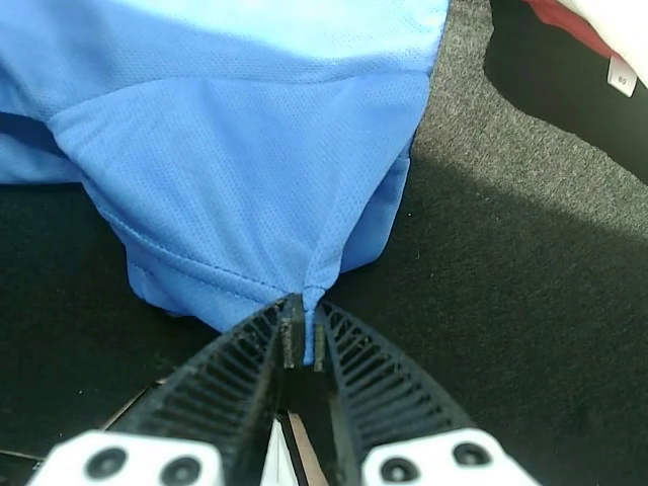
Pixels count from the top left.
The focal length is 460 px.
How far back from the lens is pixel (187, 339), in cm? approx. 23 centimeters
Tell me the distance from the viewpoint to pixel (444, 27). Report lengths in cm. approx. 22 centimeters
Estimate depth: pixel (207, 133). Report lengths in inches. approx. 7 inches
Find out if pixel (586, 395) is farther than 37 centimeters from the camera nope
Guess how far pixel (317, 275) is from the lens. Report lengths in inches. approx. 5 inches
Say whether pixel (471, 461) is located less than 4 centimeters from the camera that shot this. nope
